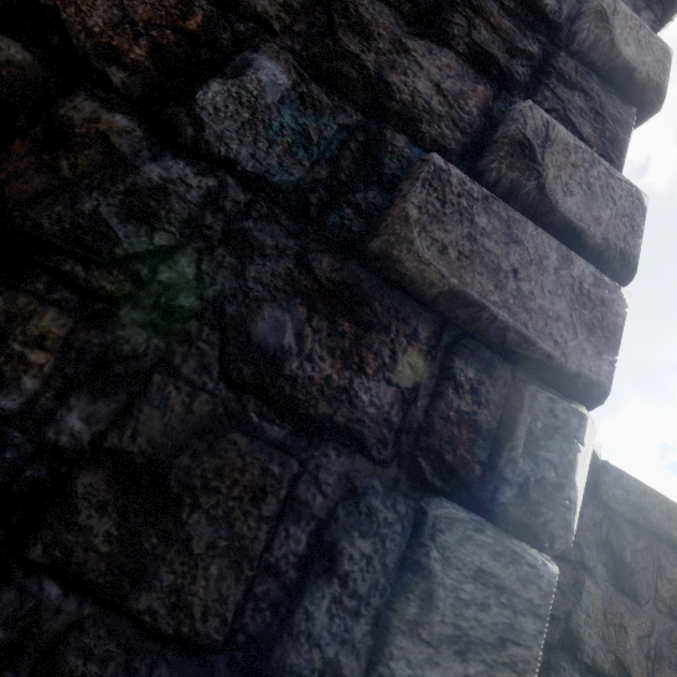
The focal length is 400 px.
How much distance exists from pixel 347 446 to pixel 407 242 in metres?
0.47

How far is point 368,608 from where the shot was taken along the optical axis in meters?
0.72

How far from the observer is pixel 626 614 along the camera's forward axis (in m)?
2.07

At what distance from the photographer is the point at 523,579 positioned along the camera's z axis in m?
0.77

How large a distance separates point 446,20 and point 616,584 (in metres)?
2.80

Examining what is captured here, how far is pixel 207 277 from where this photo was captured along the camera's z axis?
2.69 ft

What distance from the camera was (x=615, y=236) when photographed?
115cm

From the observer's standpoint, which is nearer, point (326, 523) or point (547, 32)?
point (326, 523)

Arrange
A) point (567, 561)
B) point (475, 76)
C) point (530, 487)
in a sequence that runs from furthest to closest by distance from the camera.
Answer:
point (567, 561)
point (475, 76)
point (530, 487)

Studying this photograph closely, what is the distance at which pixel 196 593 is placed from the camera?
653mm

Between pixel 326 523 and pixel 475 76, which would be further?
pixel 475 76

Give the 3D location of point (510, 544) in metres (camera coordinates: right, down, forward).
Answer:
(0.35, 0.42, 0.79)

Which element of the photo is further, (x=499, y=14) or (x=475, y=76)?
(x=499, y=14)

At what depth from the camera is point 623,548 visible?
2.19 m

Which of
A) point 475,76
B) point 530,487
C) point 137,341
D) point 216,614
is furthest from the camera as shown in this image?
point 475,76

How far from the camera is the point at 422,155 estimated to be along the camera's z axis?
104 centimetres

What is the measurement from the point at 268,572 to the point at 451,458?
431mm

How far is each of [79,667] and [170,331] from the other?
534mm

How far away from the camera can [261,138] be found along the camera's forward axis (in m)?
0.96

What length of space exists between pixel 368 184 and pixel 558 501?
86 cm

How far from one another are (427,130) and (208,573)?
1181 mm

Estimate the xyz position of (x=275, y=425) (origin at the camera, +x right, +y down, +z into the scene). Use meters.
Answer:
(-0.12, 0.17, 0.77)

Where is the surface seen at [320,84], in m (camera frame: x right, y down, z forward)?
(-0.05, -0.66, 1.06)
